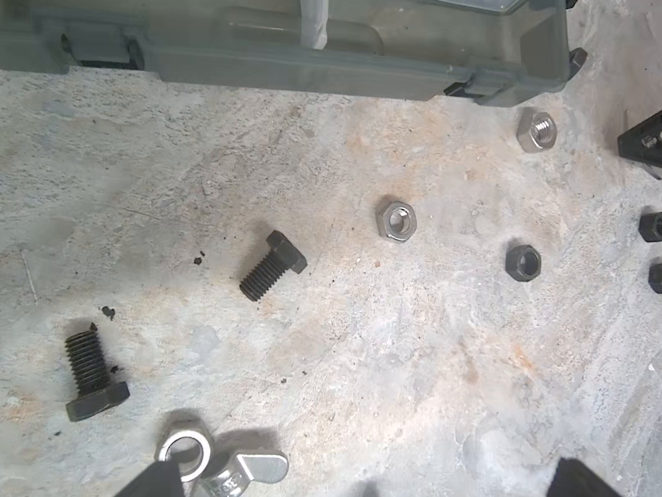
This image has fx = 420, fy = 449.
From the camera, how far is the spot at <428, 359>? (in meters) 0.256
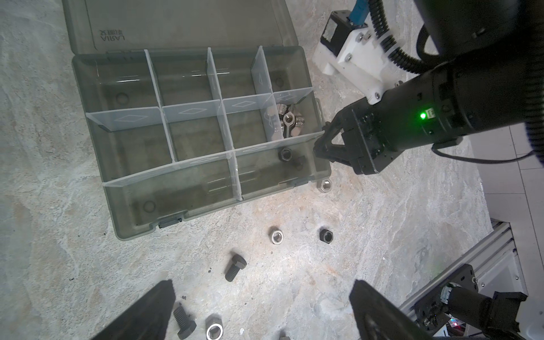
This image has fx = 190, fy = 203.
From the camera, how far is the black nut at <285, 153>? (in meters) 0.328
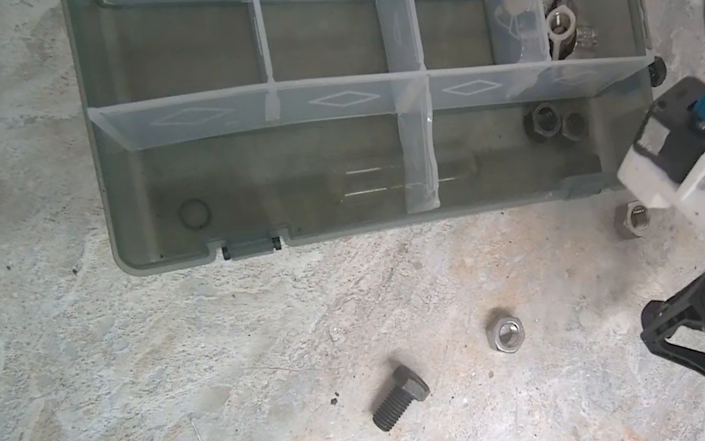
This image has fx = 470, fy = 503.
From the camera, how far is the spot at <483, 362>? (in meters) 0.286
